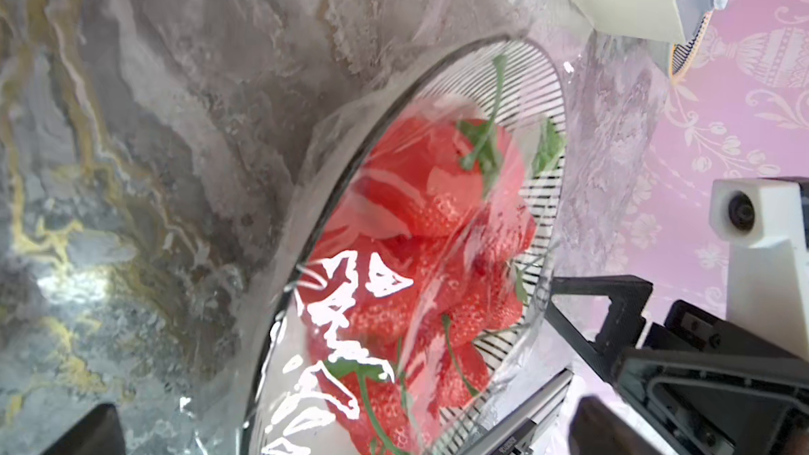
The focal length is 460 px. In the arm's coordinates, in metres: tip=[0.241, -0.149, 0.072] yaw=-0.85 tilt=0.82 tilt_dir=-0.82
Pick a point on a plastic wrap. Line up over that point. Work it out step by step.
Plastic wrap: pixel (438, 227)
Spot straight below the gripper: (194, 282)
Error right in the picture: about 0.064 m
Error up in the picture: about 0.005 m
Picture right, in the arm's axes = (cos(yaw), sin(yaw)) = (cos(-0.85), sin(-0.85)) = (0.660, -0.751)
Picture up, in the arm's axes = (-sin(yaw), cos(yaw)) = (0.751, 0.660)
Move = error right * picture right + error up * picture up = 0.064 * (0.660, -0.751) + 0.005 * (0.751, 0.660) = (0.046, -0.045) m
Target = tip + move = (0.241, -0.149) + (0.046, -0.045) = (0.287, -0.194) m
Length of the move = sqrt(0.046^2 + (-0.045)^2) = 0.064 m
Already lined up (within 0.02 m)? 0.064 >= 0.02, so no
